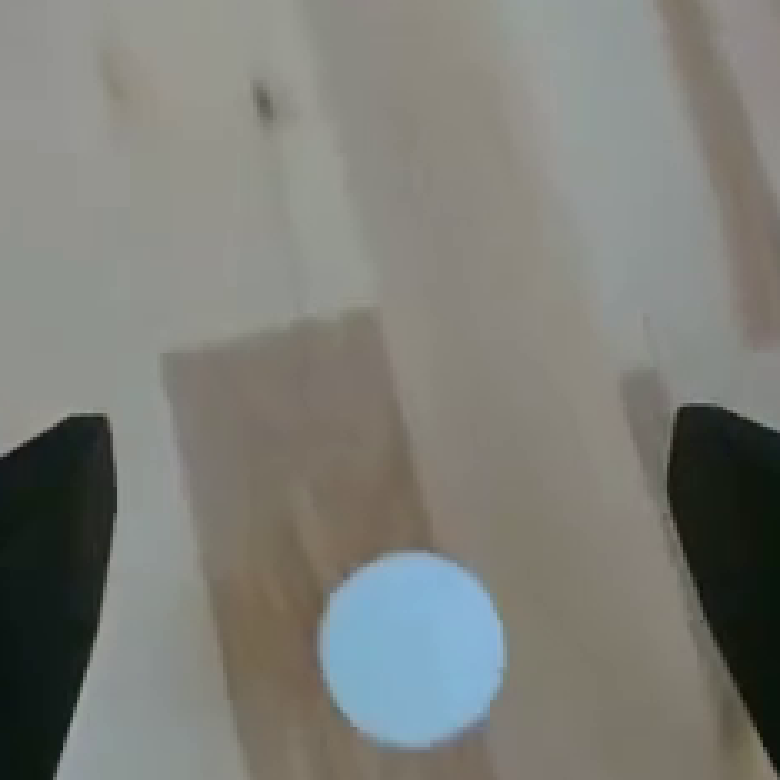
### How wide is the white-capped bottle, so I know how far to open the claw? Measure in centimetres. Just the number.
2.8

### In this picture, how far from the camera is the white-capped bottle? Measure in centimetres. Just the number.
16.0

